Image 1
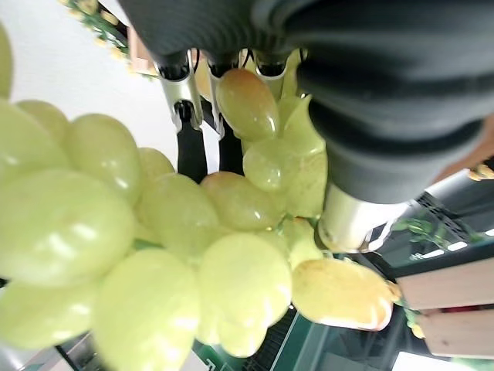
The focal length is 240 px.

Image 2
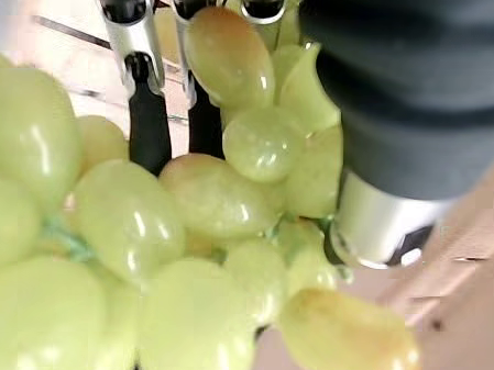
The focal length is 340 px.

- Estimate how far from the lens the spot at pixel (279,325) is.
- about 11.3 cm
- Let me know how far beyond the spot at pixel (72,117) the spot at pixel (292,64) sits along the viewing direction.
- about 4.1 cm
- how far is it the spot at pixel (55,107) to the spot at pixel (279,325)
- about 9.4 cm
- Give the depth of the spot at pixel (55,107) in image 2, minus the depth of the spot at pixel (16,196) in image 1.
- 2.8 cm
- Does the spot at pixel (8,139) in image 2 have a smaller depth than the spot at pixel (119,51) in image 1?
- yes
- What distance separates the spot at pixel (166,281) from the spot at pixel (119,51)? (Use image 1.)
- about 66.8 cm
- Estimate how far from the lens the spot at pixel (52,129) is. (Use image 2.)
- about 8.8 cm
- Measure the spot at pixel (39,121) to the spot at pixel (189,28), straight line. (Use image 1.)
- about 5.8 cm
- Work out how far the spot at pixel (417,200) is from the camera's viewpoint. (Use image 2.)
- about 7.4 cm
